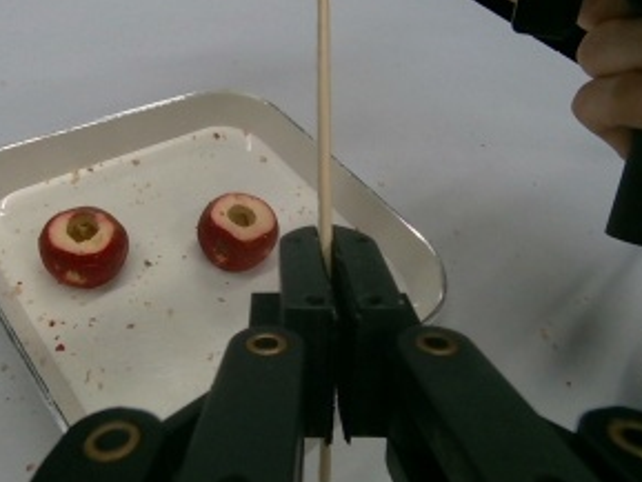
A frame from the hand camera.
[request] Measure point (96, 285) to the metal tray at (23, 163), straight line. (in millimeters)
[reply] 64
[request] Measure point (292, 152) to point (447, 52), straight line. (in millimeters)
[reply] 212
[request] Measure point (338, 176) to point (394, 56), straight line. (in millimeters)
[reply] 172
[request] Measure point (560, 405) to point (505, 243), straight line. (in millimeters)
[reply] 84
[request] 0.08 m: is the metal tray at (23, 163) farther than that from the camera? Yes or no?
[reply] Yes
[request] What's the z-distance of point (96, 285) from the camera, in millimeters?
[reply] 162
